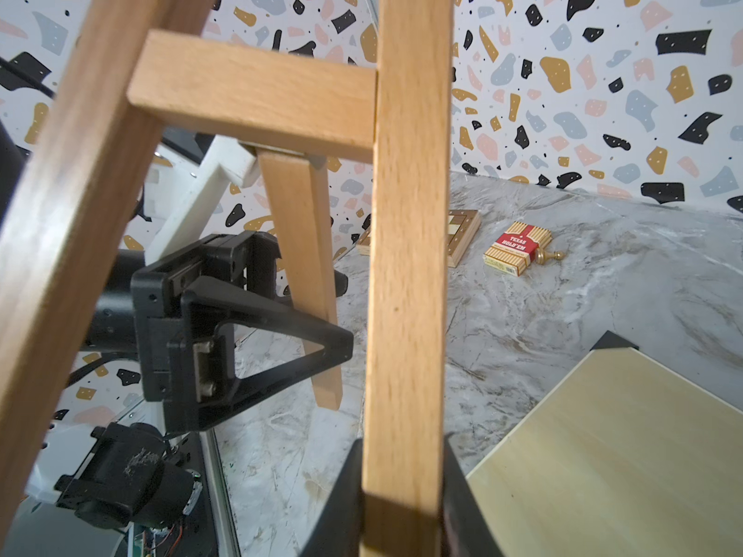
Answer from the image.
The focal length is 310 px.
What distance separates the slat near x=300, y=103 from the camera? 0.079 m
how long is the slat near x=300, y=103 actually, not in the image 0.062 m
